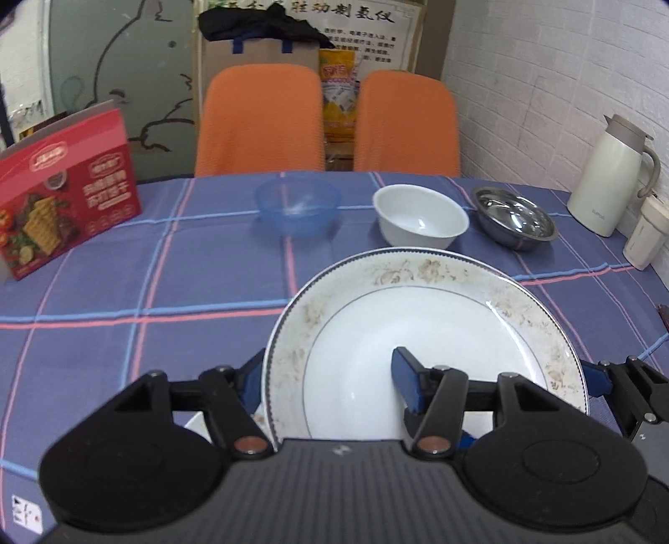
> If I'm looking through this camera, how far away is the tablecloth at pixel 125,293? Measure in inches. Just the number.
10.5
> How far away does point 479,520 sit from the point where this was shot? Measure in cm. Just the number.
3.8
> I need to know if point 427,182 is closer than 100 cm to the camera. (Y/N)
Y
